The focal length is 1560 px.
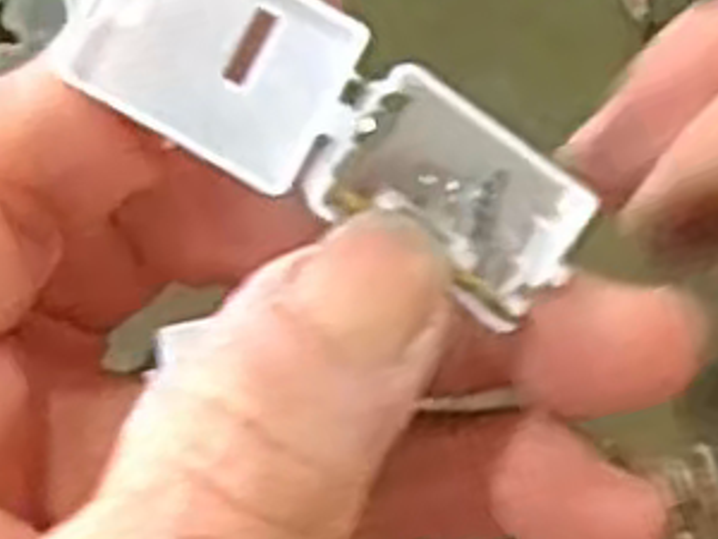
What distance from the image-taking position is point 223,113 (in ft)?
0.52

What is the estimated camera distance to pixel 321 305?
15.2 centimetres

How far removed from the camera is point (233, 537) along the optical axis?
140 mm

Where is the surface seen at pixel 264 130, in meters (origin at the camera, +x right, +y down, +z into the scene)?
(-0.010, -0.014, 0.159)

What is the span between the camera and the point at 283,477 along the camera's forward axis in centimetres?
14.2

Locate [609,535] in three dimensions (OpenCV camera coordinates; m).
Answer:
(0.026, 0.028, 0.165)

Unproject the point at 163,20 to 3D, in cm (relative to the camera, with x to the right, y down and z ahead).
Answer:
(-2.0, -2.5, 15.9)

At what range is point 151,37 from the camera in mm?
159

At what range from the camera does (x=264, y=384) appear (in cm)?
14.5

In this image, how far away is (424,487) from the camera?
18.5 cm

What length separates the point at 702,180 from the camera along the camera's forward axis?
182 mm

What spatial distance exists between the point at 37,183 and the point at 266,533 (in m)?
0.05

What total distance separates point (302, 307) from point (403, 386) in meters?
0.01

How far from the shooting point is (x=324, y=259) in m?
0.15
